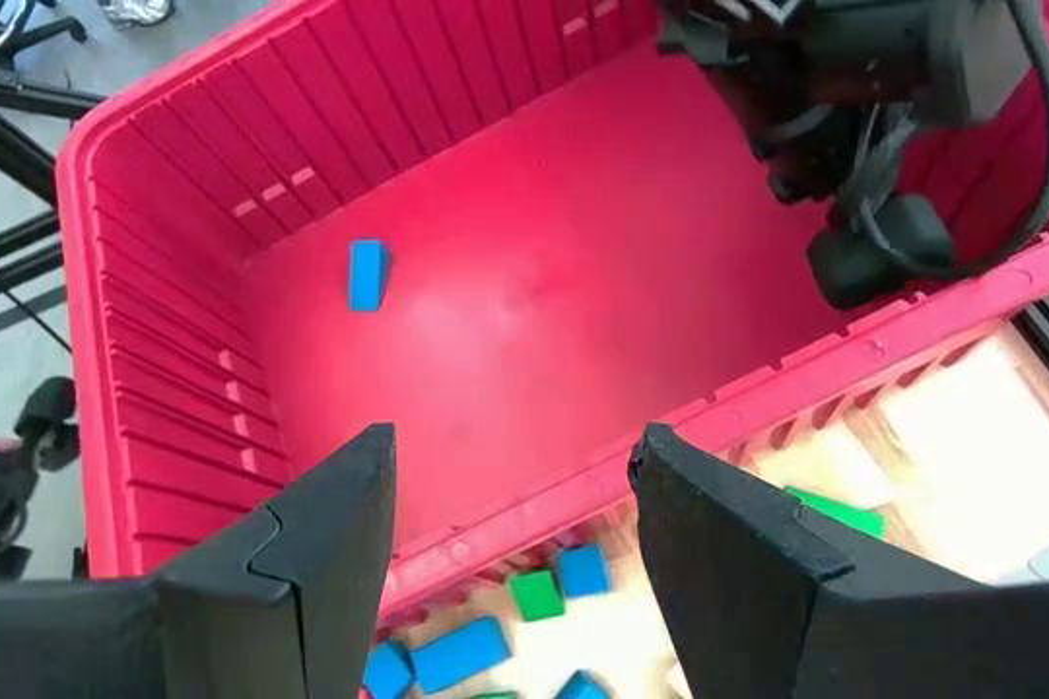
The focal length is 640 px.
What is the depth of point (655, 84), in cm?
59.3
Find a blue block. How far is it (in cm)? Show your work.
Pixel: (579, 562)
Opposite edges: (578, 547), (587, 595)
Size in the image = √((587 - 578)² + (595 - 547)²) = 49 px
True size ≈ 3.2 cm
Distance from the camera = focal length × true size / size in the image = 640 × 3.2 / 49 = 41.8 cm
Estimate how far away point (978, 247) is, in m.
0.420
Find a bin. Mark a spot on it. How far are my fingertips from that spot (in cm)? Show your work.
Where the fingertips would meet: pixel (529, 455), depth ≈ 10.9 cm
Bin: pixel (480, 133), depth ≈ 63.0 cm
Ahead = object depth - fingertip depth = 63.0 - 10.9 = 52.1 cm
Right of the fingertips ≈ 0.2 cm
Down from the fingertips ≈ -23.2 cm
Distance = √(ahead² + right² + down²) = √(52.1² + 0.2² + (-23.2)²) = 57.0 cm
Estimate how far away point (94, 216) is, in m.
0.450
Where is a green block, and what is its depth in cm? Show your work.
Pixel: (533, 585)
Opposite edges: (529, 573), (545, 619)
Size in the image = √((545 - 529)² + (619 - 573)²) = 49 px
True size ≈ 3.3 cm
Distance from the camera = focal length × true size / size in the image = 640 × 3.3 / 49 = 43.1 cm
